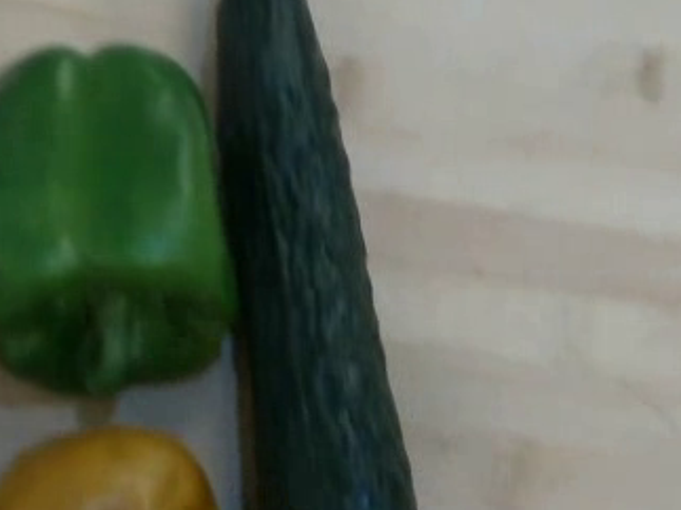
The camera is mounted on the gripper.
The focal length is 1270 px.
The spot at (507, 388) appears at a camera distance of 14 inches.
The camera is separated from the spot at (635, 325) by 14 inches.
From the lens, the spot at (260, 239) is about 13 inches away.
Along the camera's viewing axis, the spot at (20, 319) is 12 inches out.
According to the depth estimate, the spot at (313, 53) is 14 inches from the camera.
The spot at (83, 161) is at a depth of 12 inches.
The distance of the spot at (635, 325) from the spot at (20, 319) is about 7 inches.
